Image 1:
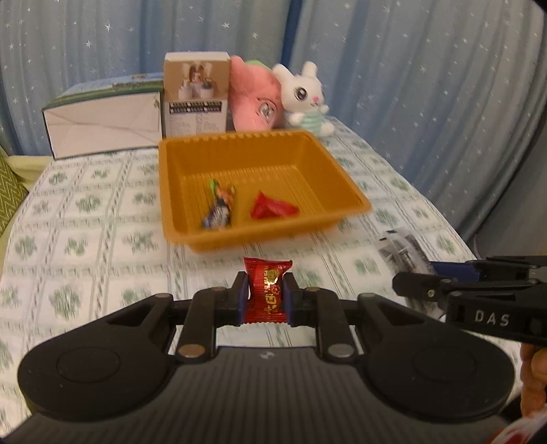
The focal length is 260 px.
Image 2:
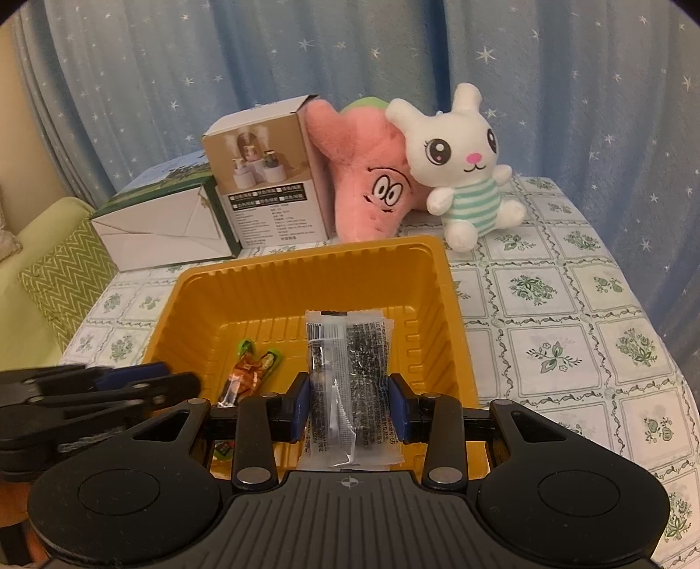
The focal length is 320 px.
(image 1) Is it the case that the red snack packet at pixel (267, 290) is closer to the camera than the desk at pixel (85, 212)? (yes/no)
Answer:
yes
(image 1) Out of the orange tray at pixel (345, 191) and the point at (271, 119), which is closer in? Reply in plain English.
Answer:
The orange tray at pixel (345, 191), by the look of it.
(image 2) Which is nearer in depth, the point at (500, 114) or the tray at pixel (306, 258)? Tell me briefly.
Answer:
the tray at pixel (306, 258)
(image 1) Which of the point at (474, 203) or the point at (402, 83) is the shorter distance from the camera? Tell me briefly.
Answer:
Closer: the point at (402, 83)
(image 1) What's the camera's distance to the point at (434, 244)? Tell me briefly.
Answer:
Estimated at 15.3 inches.
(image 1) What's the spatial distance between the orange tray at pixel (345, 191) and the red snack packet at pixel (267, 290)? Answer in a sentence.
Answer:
They're about 10.7 inches apart.
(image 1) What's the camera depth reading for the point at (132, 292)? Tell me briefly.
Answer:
10.2 inches or so.
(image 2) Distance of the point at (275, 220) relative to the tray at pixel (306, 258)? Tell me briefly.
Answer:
Approximately 6.2 inches.
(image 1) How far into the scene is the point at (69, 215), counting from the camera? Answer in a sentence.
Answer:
The depth is 12.4 inches.
